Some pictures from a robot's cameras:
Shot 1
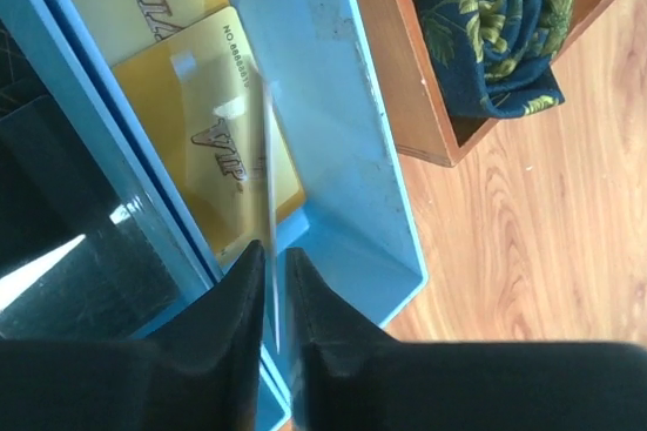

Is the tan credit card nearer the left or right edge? left
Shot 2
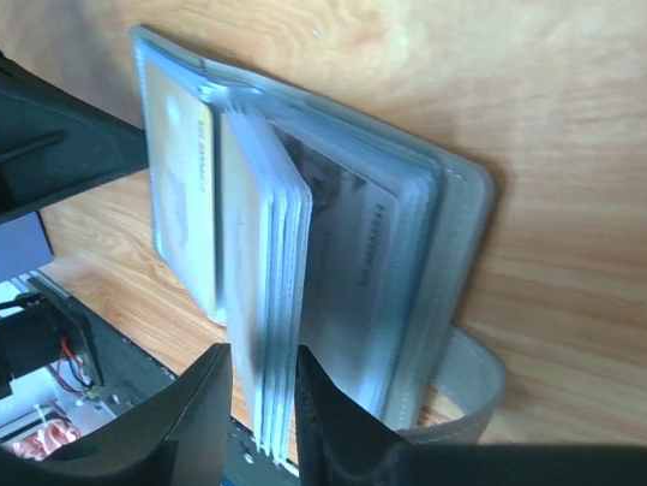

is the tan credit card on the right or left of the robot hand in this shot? left
